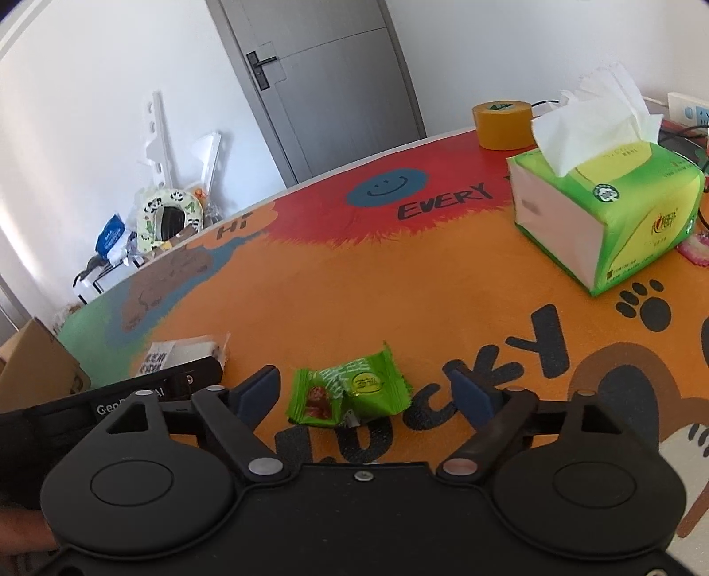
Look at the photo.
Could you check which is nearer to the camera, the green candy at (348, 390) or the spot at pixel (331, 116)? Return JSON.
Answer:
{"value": "green candy at (348, 390)"}
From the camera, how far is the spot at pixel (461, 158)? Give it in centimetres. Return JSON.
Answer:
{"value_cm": 36.1}
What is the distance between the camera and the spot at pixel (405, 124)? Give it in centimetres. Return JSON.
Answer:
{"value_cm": 172.5}
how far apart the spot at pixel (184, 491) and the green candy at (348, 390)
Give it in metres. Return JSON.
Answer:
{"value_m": 0.096}
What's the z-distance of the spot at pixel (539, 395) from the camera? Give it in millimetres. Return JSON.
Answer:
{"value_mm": 137}
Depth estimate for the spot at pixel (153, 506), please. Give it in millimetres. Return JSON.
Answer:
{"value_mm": 38}
